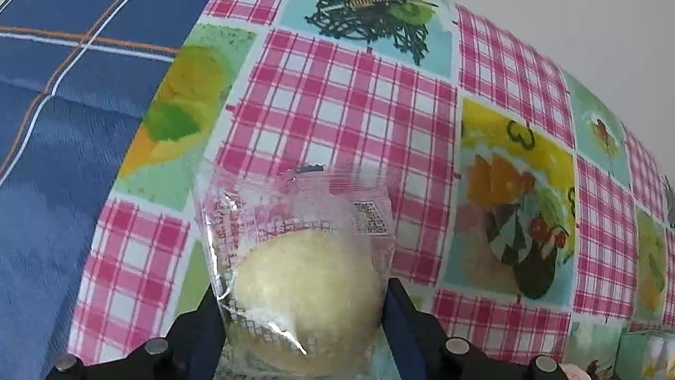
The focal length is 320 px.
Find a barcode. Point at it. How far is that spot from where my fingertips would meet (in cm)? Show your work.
Where the fingertips would meet: pixel (302, 287), depth ~ 13.1 cm
Barcode: pixel (375, 225), depth ~ 10.7 cm
Forward = object depth - fingertip depth = 10.7 - 13.1 = -2.4 cm
Right of the fingertips ~ 2.5 cm
Down from the fingertips ~ -2.8 cm
Distance = sqrt(forward**2 + right**2 + down**2) = sqrt((-2.4)**2 + 2.5**2 + (-2.8)**2) = 4.5 cm
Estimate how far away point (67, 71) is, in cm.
16.1
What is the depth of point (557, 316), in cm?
15.2
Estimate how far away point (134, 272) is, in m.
0.132
